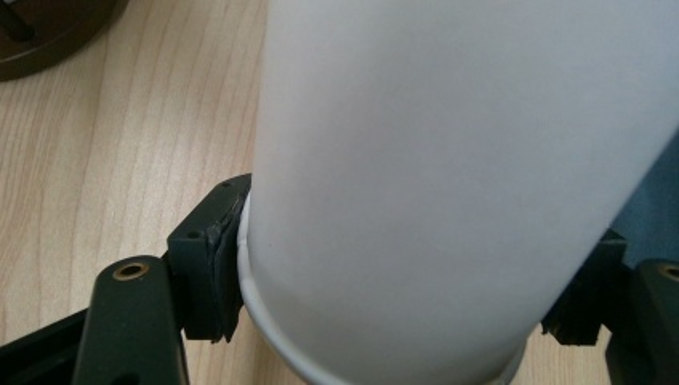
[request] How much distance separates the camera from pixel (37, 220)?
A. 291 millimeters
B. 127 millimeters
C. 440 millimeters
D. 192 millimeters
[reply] B.
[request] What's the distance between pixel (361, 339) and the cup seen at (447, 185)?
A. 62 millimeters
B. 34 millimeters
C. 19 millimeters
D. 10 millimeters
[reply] B.
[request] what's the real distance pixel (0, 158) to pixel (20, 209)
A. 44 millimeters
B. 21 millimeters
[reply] B.
